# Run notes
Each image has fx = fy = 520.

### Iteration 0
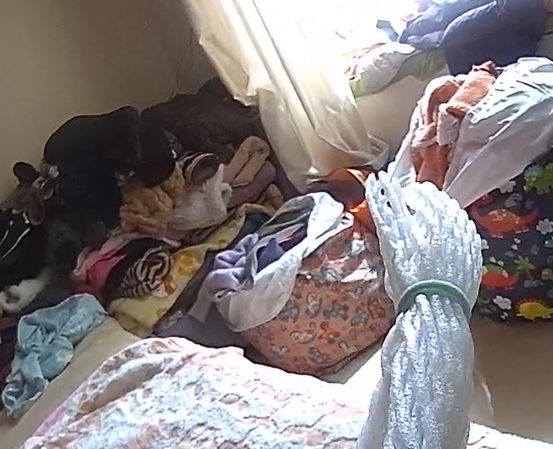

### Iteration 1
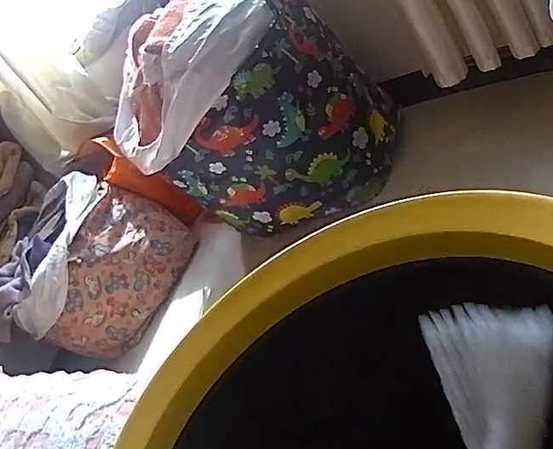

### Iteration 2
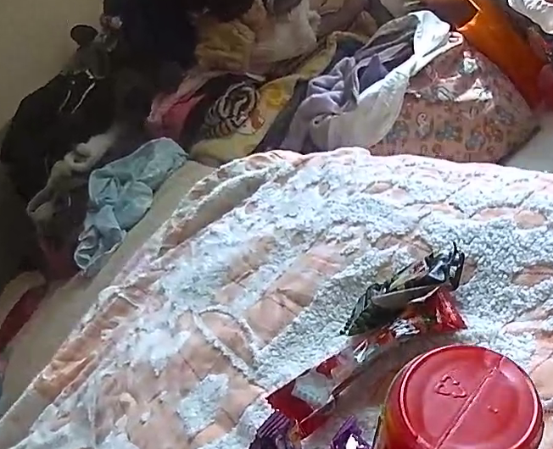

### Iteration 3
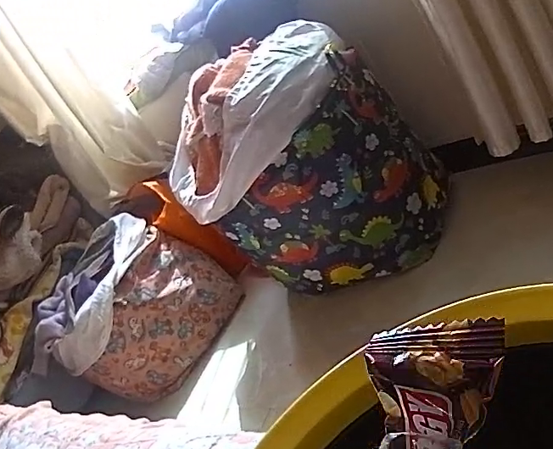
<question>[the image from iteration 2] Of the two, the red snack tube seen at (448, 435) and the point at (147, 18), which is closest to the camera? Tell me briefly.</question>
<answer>Going with the red snack tube seen at (448, 435).</answer>
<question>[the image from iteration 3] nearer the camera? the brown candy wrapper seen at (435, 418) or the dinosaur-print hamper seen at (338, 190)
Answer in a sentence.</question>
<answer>The brown candy wrapper is closer.</answer>
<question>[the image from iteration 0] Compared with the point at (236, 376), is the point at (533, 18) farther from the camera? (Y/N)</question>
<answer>Y</answer>
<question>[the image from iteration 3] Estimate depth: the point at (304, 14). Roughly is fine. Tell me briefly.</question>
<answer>1.3 m from the camera.</answer>
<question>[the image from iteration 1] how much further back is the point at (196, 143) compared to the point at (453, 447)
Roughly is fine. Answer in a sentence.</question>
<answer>It's 0.8 m deeper.</answer>
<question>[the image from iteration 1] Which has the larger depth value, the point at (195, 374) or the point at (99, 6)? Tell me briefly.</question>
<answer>Looks like the point at (99, 6).</answer>
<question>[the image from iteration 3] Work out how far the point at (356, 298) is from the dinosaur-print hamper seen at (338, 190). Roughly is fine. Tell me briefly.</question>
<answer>Around 0.3 m.</answer>
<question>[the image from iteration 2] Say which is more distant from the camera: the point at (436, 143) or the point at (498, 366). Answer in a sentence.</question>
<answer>The point at (436, 143) is further away.</answer>
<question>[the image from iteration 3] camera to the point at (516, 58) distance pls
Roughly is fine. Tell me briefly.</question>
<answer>Around 1.0 m.</answer>
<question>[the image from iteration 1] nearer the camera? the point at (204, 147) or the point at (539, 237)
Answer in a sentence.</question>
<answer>The point at (539, 237) is closer.</answer>
